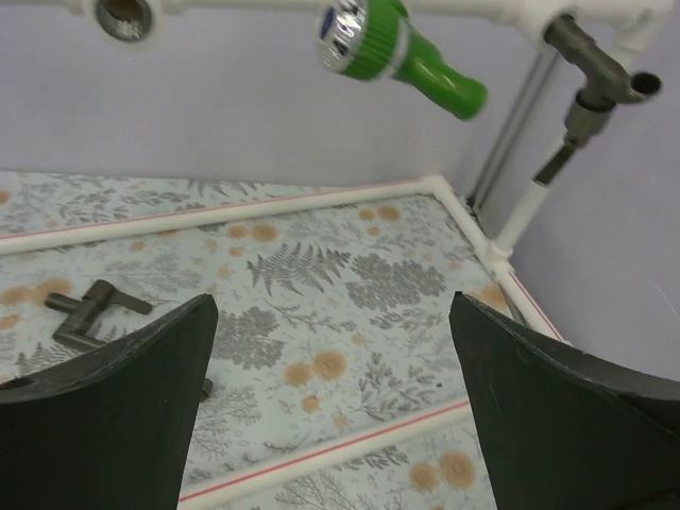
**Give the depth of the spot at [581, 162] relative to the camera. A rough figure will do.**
Around 550 mm.

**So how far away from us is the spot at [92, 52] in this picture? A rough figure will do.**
Around 547 mm.

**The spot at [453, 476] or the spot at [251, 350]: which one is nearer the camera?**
The spot at [453, 476].

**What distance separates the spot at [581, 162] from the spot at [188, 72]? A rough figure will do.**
Around 551 mm.

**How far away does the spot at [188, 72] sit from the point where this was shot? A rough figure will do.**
Around 579 mm.

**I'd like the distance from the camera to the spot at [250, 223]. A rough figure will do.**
Around 652 mm.

